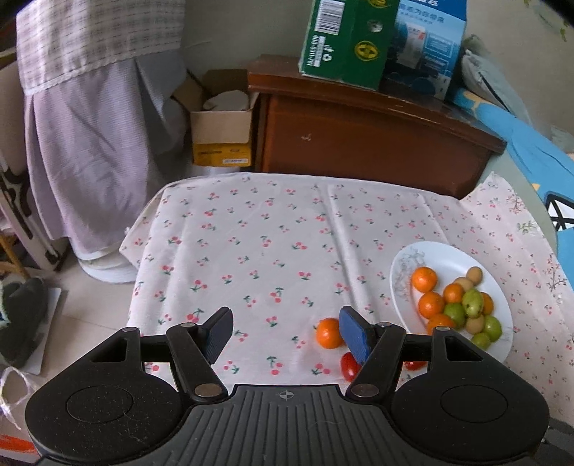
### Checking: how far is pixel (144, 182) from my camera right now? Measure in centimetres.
45.8 centimeters

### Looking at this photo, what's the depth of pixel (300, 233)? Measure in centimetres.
34.0 centimeters

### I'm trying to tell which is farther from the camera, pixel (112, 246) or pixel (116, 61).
pixel (112, 246)

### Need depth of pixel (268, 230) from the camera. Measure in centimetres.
33.7 centimeters

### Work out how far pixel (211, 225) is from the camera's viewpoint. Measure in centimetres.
32.8 centimeters

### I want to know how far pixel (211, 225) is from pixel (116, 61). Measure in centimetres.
33.9 centimeters

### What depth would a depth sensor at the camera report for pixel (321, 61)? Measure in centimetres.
29.6 centimeters

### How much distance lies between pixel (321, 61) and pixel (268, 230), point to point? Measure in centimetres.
24.3 centimeters

